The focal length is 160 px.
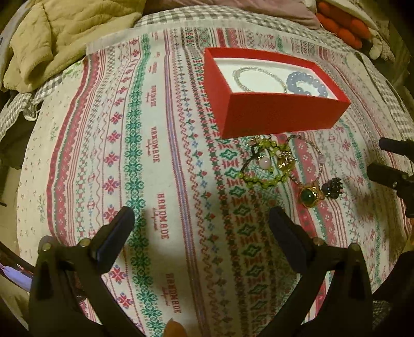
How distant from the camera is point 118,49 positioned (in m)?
0.240

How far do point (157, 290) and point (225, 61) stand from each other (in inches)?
9.39

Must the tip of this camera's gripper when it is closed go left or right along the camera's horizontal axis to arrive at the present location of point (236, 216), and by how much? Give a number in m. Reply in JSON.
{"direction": "right", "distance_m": 0.031}

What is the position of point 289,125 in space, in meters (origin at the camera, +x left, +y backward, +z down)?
(-0.097, -0.149, -0.042)

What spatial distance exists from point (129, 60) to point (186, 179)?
28.4 cm

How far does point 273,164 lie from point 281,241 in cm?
8.4

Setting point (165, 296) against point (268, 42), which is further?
point (268, 42)

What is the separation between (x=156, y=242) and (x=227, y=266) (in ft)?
0.201

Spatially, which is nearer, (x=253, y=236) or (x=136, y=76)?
(x=253, y=236)

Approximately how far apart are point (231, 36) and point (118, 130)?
0.305 m

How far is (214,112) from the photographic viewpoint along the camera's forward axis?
0.165 m

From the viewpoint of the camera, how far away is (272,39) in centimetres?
26.1

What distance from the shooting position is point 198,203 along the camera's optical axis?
0.430 ft

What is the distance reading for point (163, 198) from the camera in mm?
134

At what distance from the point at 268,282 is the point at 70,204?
0.220 m

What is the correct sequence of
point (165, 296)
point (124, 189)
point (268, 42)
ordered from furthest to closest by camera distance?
point (268, 42)
point (124, 189)
point (165, 296)

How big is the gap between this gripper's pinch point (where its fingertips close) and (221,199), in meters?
0.019

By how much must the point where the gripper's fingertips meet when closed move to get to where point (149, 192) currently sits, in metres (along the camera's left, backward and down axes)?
(0.044, -0.005, -0.009)

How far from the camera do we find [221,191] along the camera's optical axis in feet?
0.443

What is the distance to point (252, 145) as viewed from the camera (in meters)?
0.153

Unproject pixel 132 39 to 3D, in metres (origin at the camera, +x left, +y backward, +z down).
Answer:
(0.142, -0.233, -0.258)

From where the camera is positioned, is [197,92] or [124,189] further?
[197,92]

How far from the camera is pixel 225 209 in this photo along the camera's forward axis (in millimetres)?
128

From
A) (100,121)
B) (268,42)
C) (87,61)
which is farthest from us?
(268,42)

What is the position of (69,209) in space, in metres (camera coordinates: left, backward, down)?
(0.155, -0.135, 0.054)

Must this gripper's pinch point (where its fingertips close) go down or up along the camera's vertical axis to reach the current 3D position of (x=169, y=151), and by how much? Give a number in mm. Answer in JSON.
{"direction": "up", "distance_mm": 47}

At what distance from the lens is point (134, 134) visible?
0.158 m
